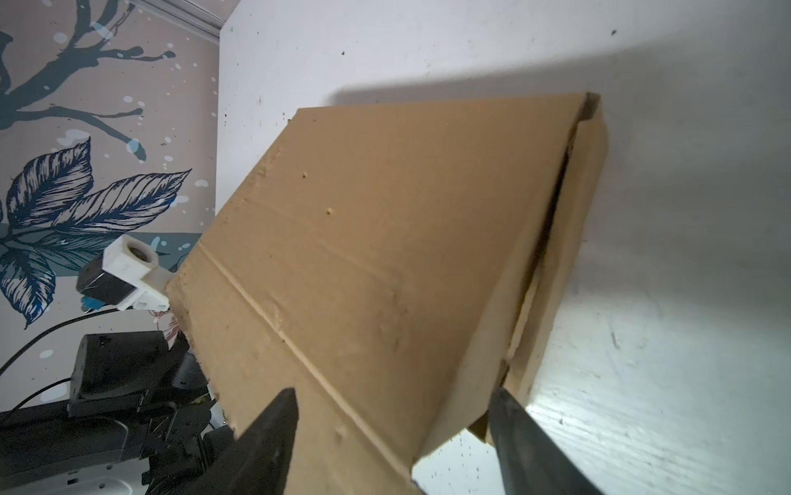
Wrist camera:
Q: You're looking through the wrist camera. How would you move to aim straight at the lid at (385, 235)? [inches] No need to be exact.
A: left by 0; up by 1
Q: How far ahead, along the approach direction, is the lid at (385, 235) from the gripper fingers? [inches] No need to be exact. Just the number.
A: 3
